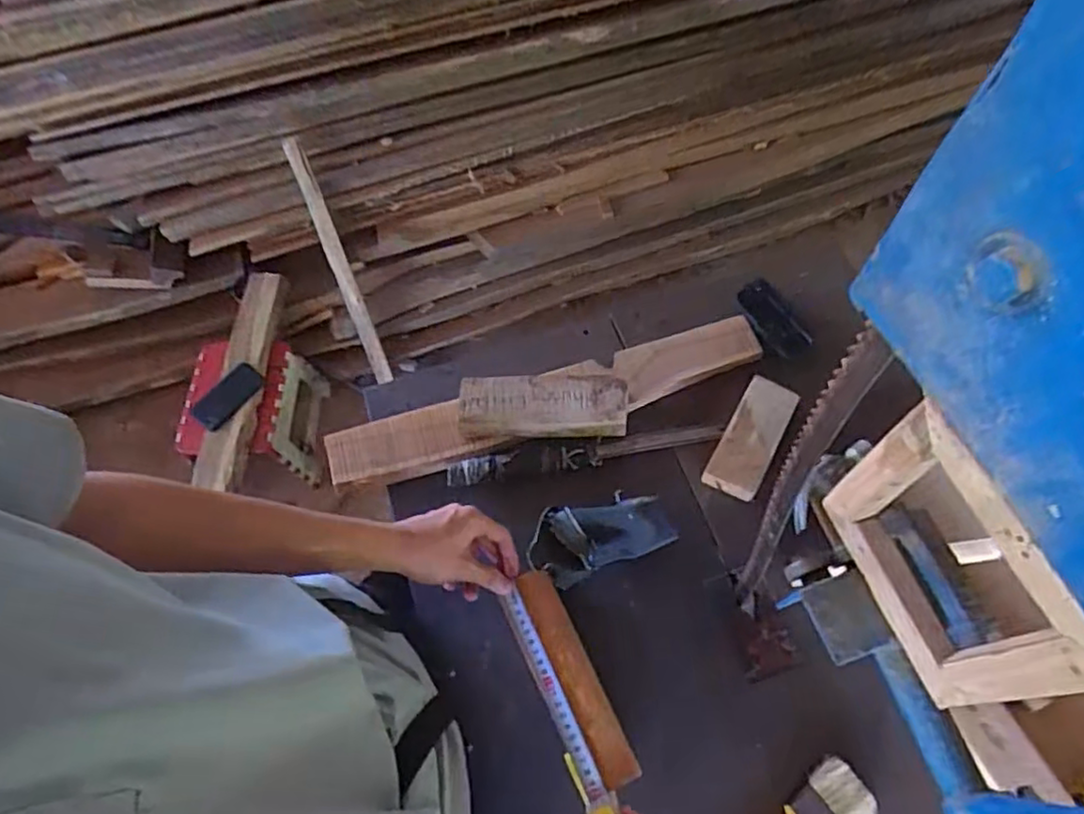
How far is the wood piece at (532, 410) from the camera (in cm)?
73.8
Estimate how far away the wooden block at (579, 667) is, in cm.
61.1
